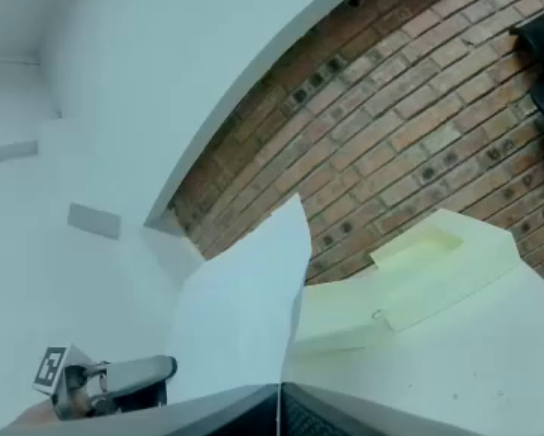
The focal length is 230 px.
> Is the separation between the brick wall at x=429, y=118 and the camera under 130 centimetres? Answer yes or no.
Yes.
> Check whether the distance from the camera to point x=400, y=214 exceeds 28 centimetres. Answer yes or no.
Yes.
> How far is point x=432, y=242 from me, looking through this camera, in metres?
0.521 metres.
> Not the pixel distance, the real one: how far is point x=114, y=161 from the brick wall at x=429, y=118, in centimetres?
106.4 centimetres.
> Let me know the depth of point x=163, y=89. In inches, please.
27.1 inches.
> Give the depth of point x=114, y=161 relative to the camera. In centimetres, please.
81.4 centimetres.
